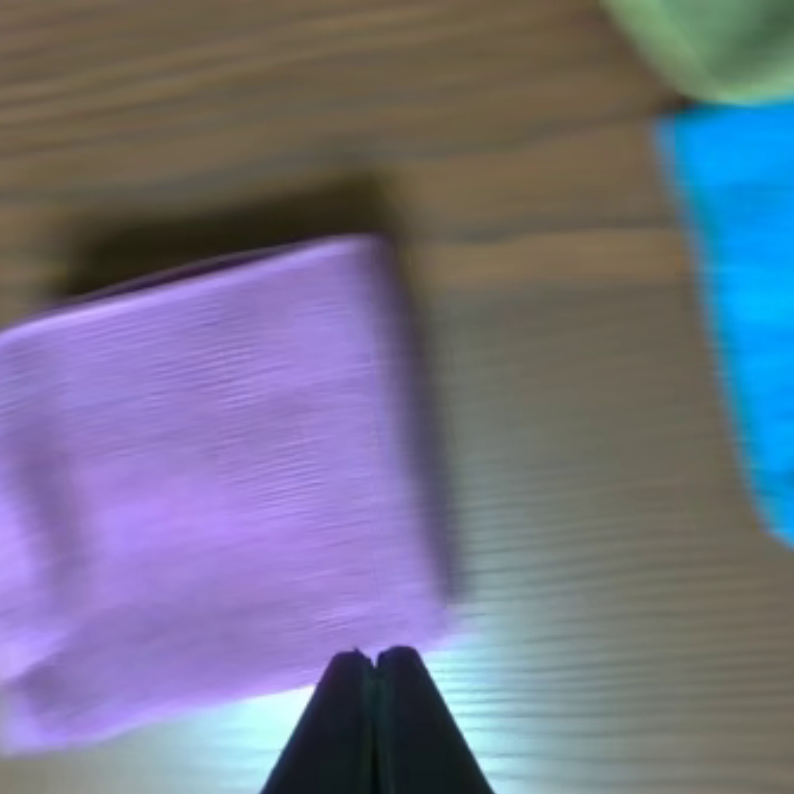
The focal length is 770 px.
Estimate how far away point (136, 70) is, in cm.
22.6
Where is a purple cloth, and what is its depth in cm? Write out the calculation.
Position in the image: (167, 536)
Endpoints: (109, 294), (218, 702)
Size in the image = √((218 - 109)² + (702 - 294)²) = 422 px
True size ≈ 12.9 cm
Distance = focal length · true size / size in the image = 770 · 12.9 / 422 = 23.5 cm
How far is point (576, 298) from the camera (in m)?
0.22
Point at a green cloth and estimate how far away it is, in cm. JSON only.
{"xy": [747, 51], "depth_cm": 19.2}
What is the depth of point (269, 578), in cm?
23.1
